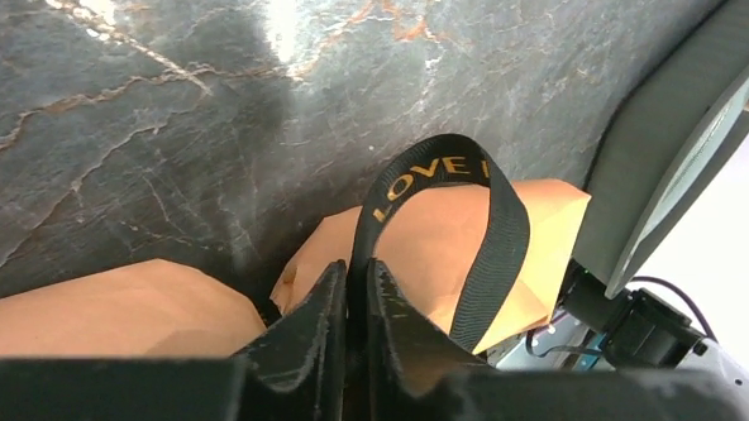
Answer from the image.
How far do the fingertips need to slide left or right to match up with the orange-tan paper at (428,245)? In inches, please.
0.9 in to the right.
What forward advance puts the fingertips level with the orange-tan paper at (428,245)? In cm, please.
Still 0.7 cm.
